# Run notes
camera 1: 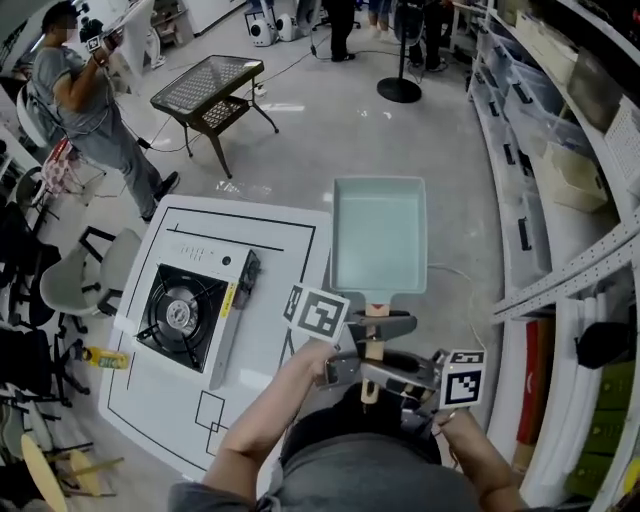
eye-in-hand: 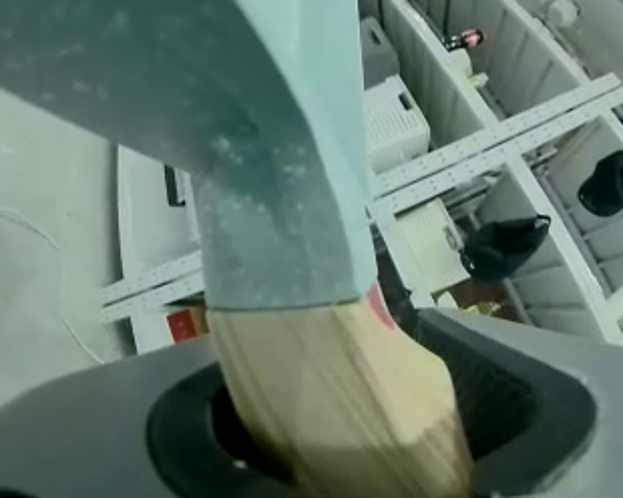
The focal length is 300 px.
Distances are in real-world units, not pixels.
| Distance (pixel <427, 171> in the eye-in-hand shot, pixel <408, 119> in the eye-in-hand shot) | 0.18 m. |
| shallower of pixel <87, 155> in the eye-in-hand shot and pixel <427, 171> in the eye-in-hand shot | Pixel <427, 171> in the eye-in-hand shot. |
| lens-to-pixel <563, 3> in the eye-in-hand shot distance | 0.70 m. |
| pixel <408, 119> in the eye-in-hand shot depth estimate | 0.80 m. |
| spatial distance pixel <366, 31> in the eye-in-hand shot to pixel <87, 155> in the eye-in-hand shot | 1.20 m. |
